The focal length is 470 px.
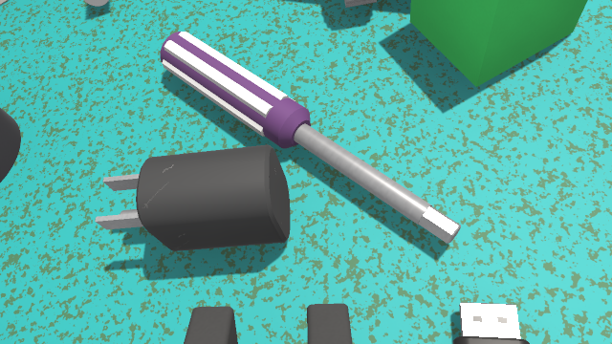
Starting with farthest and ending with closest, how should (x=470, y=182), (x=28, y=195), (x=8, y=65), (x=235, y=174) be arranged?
(x=8, y=65)
(x=28, y=195)
(x=470, y=182)
(x=235, y=174)

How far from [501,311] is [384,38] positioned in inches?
4.24

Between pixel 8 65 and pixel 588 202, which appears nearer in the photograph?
pixel 588 202

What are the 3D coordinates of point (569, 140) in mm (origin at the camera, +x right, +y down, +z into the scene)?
(84, -10, 151)

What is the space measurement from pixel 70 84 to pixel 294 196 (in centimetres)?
11.1

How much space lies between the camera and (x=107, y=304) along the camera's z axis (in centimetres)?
14.8

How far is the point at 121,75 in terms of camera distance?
19.4cm

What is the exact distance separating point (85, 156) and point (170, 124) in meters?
0.034

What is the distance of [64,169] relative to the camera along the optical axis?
176mm

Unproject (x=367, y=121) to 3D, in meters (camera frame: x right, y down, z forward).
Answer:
(0.022, -0.018, 0.166)

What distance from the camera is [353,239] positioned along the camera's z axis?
0.146 m

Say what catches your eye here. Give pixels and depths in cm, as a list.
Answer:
- plug (207, 199): 12.4 cm
- screwdriver (287, 123): 15.2 cm

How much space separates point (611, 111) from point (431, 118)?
0.186ft

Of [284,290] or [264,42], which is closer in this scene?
[284,290]

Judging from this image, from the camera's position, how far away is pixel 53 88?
0.197 metres

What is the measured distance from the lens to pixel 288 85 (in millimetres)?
179

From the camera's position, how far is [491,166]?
0.151m

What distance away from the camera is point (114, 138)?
180 millimetres
